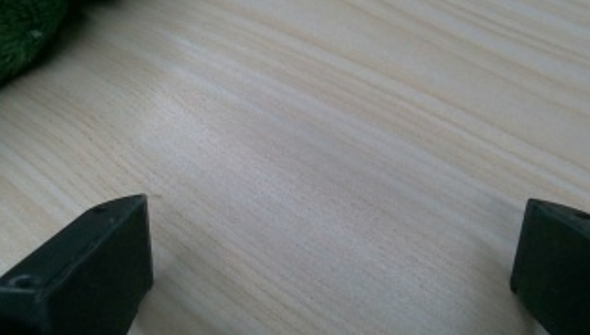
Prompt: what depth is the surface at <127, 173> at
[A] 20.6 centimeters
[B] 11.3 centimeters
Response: B

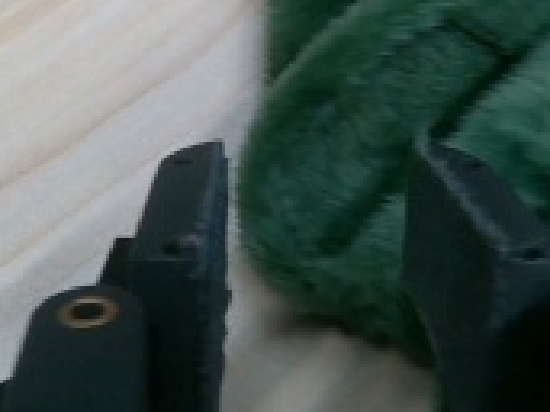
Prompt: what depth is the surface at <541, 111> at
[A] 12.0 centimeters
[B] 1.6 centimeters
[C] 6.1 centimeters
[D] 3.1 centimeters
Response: A

